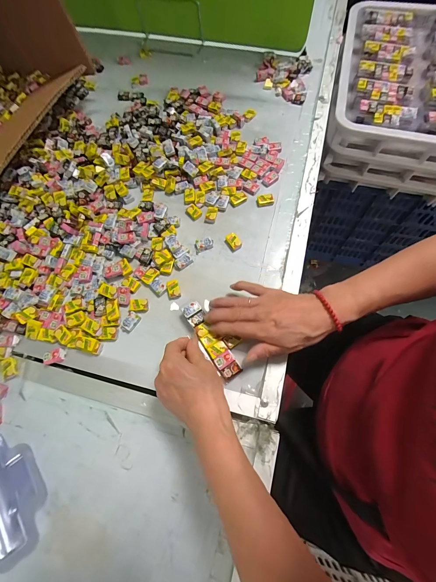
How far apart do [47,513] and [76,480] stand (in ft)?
0.142

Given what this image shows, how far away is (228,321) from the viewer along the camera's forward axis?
34.5 centimetres

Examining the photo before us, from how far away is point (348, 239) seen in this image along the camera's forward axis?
104.3 cm

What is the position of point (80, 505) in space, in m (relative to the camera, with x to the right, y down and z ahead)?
(-0.162, 0.253, 0.318)

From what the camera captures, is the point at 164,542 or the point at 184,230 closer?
the point at 164,542

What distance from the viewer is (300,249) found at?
411 mm

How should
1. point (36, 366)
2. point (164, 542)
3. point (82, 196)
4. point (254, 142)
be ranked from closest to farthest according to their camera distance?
point (164, 542)
point (36, 366)
point (82, 196)
point (254, 142)

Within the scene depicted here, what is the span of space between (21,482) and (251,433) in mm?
284

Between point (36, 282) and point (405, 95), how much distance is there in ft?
2.834

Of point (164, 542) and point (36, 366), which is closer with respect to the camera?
point (164, 542)

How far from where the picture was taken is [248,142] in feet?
1.646

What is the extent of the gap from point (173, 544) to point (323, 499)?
0.214 m

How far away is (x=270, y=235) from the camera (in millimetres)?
428

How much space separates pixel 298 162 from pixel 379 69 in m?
0.436

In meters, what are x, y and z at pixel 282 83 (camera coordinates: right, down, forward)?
(0.136, -0.440, 0.570)

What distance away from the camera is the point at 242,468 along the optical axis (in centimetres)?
23.6

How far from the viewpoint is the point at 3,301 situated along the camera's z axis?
40.1 centimetres

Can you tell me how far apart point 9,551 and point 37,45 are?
779 mm

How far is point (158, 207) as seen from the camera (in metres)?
0.445

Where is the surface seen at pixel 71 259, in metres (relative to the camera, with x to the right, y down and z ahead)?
(-0.233, -0.051, 0.428)

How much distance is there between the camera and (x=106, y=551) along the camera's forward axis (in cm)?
30.3

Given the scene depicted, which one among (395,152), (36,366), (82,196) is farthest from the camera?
(395,152)

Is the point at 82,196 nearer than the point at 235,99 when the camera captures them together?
Yes
